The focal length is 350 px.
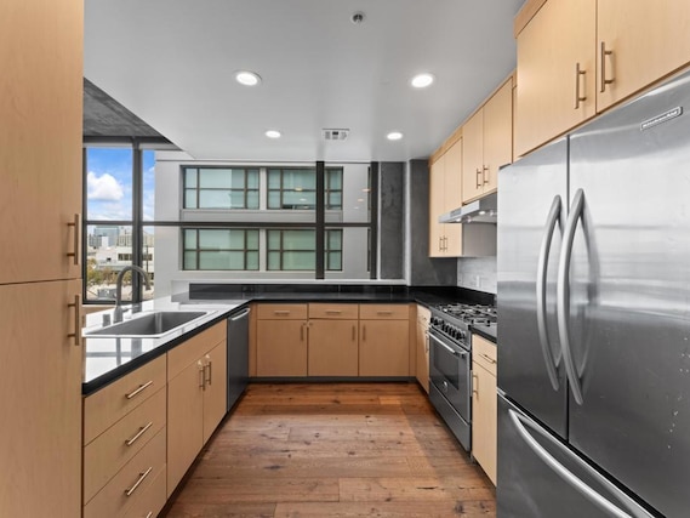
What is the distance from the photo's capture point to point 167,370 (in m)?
1.70

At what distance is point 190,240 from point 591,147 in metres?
4.64

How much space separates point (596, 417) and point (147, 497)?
172cm

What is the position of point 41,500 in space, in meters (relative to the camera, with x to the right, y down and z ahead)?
(-0.80, 0.64, 0.91)

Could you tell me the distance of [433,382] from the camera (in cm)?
290

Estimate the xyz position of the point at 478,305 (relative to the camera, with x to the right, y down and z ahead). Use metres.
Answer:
(1.20, 0.42, 3.20)

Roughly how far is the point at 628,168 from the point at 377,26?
4.40ft

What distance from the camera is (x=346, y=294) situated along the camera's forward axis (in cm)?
405

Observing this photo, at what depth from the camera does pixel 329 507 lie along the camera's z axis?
181 centimetres

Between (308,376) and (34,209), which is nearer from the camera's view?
(34,209)

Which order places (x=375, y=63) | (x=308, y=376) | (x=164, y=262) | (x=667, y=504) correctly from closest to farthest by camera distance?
(x=667, y=504) < (x=375, y=63) < (x=308, y=376) < (x=164, y=262)

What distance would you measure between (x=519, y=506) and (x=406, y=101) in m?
2.37

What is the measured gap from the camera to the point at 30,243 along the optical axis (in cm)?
87

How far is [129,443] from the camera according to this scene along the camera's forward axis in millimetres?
1342

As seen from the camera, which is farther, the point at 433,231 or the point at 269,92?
the point at 433,231

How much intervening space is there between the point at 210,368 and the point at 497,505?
1.78 metres

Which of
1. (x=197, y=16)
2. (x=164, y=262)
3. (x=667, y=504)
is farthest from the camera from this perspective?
(x=164, y=262)

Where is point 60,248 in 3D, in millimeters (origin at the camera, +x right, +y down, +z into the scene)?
(-796, -30, 965)

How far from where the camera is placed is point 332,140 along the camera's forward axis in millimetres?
3323

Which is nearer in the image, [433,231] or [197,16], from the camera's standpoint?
[197,16]

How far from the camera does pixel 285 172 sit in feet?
17.8

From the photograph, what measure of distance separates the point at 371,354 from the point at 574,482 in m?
2.58

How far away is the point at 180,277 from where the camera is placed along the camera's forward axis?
15.0 feet
